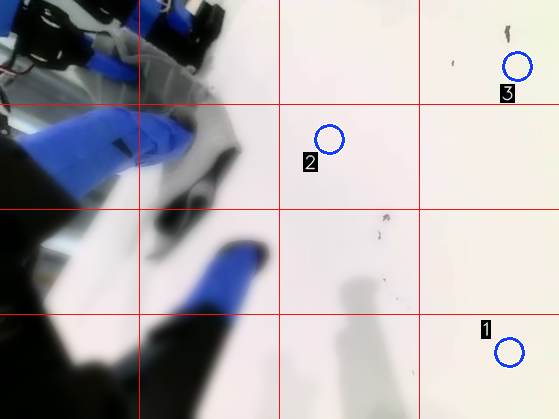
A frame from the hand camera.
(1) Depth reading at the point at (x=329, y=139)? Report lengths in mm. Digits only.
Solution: 256
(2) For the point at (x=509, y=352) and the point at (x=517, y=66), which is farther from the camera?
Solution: point at (x=517, y=66)
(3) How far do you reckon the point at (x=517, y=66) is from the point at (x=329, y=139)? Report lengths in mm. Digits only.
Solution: 114
